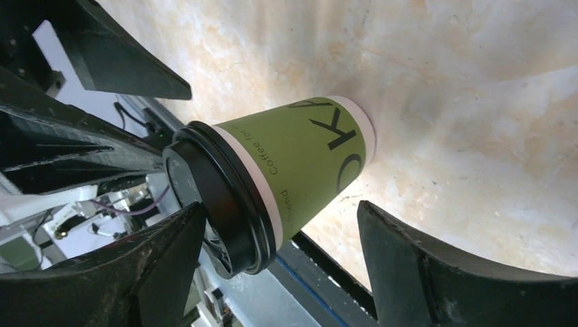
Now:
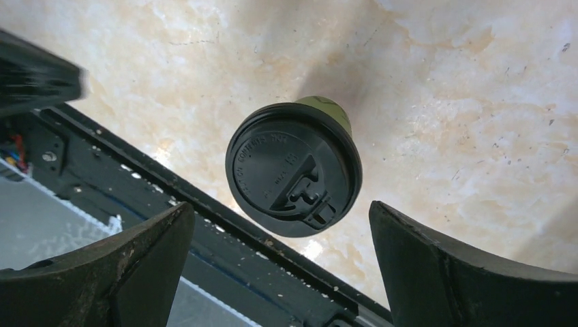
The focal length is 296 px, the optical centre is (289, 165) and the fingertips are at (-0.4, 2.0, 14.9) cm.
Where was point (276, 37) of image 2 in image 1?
[279, 42]
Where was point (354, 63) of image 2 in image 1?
[358, 50]
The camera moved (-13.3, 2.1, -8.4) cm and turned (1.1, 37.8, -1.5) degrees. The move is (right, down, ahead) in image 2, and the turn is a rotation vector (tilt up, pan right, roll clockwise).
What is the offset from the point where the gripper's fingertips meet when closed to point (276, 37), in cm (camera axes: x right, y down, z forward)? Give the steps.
Same point in image 1: (279, 42)
Lens distortion: small
With the camera's turn undone = (279, 42) rotated by (-1.1, -37.8, 1.5) degrees = (49, 11)
Parallax in x = 49 - 276 = -227 px
Pixels from centre = 49 - 289 = -240 px
Depth = (focal length * move right - pixels from centre * move ahead) / parallax = (296 * (-13.3) - (-240) * (-8.4)) / (-227) = (-3936.8 - 2016) / (-227) = -5952.8 / (-227) = 26.2 cm
Right of the camera = (x - centre x) * depth / focal length = (276 - 289) * 26.2 / 296 = -1.2 cm
Down from the camera = (y - centre y) * depth / focal length = (37 - 165) * 26.2 / 296 = -11.3 cm
Offset = (right, down, depth) - fingertips = (-1.2, -11.3, 26.2) - (-0.4, 2.0, 14.9) = (-0.8, -13.3, 11.3) cm
Between the fingers? no
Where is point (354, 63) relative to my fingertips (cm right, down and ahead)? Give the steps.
Same point in image 1: (358, 50)
Lens distortion: small
With the camera's turn undone = (358, 50) rotated by (-1.1, -37.8, 1.5) degrees = (157, 48)
Parallax in x = 157 - 354 = -197 px
Pixels from centre = 157 - 289 = -132 px
Depth = (focal length * move right - pixels from centre * move ahead) / parallax = (296 * (-13.3) - (-132) * (-8.4)) / (-197) = (-3936.8 - 1108.8) / (-197) = -5045.6 / (-197) = 25.6 cm
Right of the camera = (x - centre x) * depth / focal length = (354 - 289) * 25.6 / 296 = 5.6 cm
Down from the camera = (y - centre y) * depth / focal length = (63 - 165) * 25.6 / 296 = -8.8 cm
Offset = (right, down, depth) - fingertips = (5.6, -8.8, 25.6) - (-0.4, 2.0, 14.9) = (6.0, -10.8, 10.7) cm
Between the fingers? no
